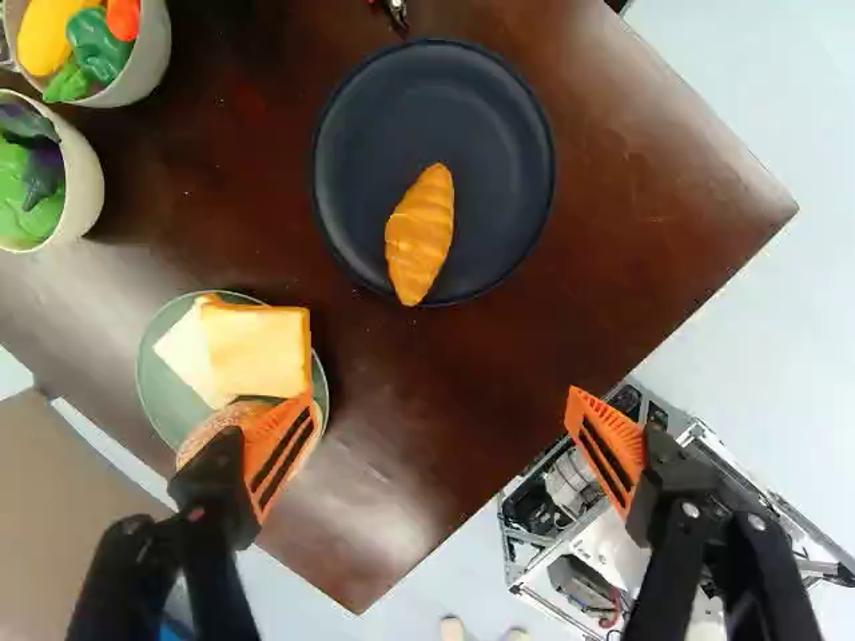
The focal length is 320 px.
[request] I'd like to know the width of the croissant.
[reply] 2.6in
[request] Need to know how long the croissant is before moving on.
[reply] 5.0in
[request] From where the camera stands, is the pale green plate near column 174, row 407 or the croissant closer?
[reply] The croissant
